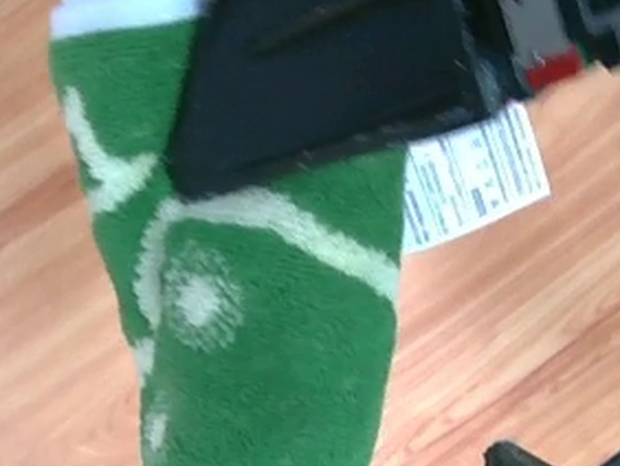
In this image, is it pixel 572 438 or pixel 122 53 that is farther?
pixel 572 438

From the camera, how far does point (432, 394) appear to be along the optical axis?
0.417 metres

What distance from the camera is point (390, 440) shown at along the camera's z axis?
41.1 cm

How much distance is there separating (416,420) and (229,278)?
26.3 cm

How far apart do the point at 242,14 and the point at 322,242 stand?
0.150 ft

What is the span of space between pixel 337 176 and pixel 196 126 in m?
0.029

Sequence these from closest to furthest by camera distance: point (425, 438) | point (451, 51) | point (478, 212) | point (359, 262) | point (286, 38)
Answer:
point (451, 51) < point (286, 38) < point (359, 262) < point (478, 212) < point (425, 438)

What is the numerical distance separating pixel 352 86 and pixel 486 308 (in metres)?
0.294

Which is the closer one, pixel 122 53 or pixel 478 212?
pixel 122 53

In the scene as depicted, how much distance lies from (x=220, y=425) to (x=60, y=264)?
197mm

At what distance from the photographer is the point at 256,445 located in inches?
7.07

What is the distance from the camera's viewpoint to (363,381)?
0.185 metres

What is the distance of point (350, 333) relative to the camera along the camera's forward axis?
0.180 meters

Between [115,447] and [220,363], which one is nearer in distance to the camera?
[220,363]

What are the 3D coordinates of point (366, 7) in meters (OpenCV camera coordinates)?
(0.008, -0.035, 0.140)

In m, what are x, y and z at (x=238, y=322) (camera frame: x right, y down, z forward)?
(-0.015, 0.018, 0.176)

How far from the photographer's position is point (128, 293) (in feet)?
0.642

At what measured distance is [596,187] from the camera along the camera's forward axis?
0.439 metres

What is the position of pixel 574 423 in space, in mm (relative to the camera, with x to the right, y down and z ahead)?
(136, 98, 444)

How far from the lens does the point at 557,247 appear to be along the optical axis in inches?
17.07

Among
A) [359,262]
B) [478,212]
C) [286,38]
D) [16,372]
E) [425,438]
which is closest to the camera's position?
[286,38]

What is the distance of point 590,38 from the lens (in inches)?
4.80

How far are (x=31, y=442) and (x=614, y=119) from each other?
315mm
